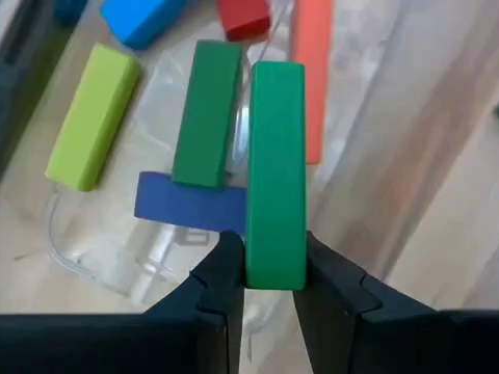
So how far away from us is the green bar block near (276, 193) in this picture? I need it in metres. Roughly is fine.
~0.08 metres
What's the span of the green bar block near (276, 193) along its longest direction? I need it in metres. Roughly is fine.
~0.06 metres
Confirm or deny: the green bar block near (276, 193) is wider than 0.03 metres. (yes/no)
No
